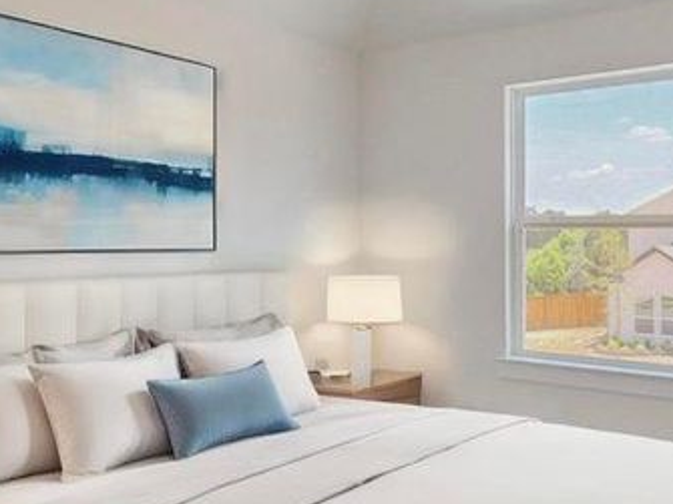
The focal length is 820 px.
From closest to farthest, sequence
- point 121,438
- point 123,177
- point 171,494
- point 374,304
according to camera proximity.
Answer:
point 171,494 < point 121,438 < point 123,177 < point 374,304

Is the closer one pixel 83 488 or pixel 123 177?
pixel 83 488

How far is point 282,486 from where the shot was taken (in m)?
2.27

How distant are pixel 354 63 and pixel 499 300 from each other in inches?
65.0

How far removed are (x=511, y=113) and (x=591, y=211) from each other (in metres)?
0.68

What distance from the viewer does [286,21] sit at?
14.0 feet

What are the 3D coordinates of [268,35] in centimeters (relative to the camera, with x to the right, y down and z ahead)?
(-34, -113, 423)

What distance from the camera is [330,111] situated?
4655mm

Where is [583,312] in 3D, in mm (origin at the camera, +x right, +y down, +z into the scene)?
(1289, 309, 4136)

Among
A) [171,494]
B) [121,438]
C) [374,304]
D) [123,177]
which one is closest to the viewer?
[171,494]

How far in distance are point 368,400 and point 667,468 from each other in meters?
1.76

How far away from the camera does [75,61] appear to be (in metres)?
3.34

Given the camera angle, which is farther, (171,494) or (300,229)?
(300,229)

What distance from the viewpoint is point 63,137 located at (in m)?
3.31

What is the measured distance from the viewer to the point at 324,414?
3.30 m

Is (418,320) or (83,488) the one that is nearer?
(83,488)

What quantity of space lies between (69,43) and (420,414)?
6.63 ft

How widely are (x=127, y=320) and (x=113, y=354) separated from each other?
1.00 feet

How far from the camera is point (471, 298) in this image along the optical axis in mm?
4396

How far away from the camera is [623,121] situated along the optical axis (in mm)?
3982

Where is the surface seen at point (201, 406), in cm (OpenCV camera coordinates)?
(-44, 51, 280)

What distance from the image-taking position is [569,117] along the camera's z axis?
13.6 ft

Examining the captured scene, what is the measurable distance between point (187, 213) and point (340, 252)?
3.80ft
